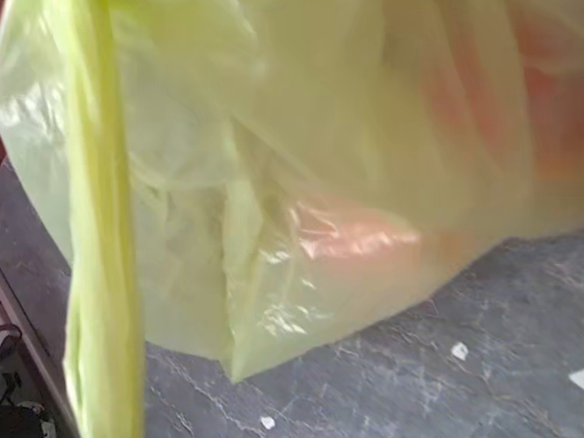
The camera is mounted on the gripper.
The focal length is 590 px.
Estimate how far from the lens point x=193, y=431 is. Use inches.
16.0 inches.

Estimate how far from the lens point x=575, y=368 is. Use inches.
12.5 inches.

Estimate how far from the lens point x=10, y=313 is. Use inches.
21.0 inches.

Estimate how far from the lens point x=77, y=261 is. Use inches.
3.3 inches.

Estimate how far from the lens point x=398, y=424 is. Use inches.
13.7 inches.

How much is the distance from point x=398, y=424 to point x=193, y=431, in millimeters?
134 millimeters.

